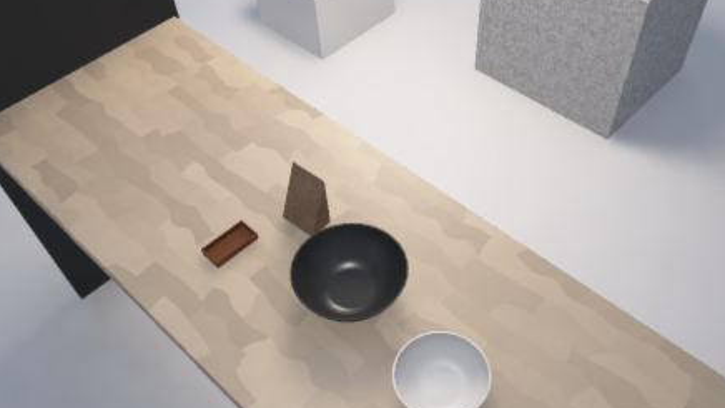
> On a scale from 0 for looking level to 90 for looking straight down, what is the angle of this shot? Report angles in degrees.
49
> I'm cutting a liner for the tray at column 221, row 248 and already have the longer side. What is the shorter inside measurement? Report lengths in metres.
0.040
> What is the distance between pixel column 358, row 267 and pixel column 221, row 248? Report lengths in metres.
0.243
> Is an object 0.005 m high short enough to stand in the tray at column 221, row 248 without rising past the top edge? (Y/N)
Y
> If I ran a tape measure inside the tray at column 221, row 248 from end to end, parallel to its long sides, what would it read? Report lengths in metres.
0.084
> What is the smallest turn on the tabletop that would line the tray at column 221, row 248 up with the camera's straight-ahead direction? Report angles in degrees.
50
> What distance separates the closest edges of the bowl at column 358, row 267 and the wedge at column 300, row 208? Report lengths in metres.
0.048
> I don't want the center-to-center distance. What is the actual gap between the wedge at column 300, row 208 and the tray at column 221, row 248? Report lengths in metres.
0.060
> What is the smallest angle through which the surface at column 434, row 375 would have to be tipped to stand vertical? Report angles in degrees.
90
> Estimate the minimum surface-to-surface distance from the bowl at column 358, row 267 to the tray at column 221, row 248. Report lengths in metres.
0.117
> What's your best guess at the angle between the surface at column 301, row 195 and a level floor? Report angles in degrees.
66
